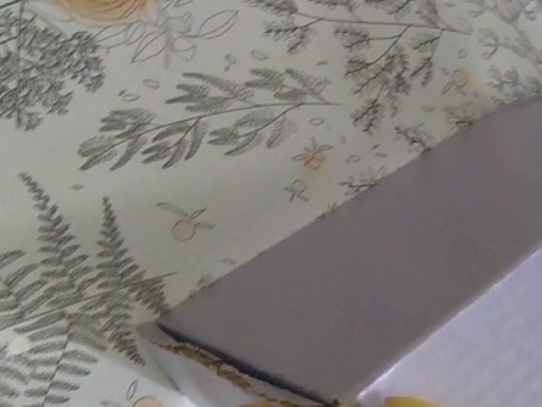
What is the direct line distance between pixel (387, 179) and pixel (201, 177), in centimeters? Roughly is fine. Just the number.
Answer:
8
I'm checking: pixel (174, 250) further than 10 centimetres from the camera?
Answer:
yes
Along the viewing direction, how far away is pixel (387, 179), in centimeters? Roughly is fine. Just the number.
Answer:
25
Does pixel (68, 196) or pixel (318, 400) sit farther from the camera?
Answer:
pixel (68, 196)
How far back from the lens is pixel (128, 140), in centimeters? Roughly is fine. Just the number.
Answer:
22
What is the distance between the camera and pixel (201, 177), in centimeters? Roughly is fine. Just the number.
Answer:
22
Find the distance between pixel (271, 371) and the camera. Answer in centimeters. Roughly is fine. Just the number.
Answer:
11
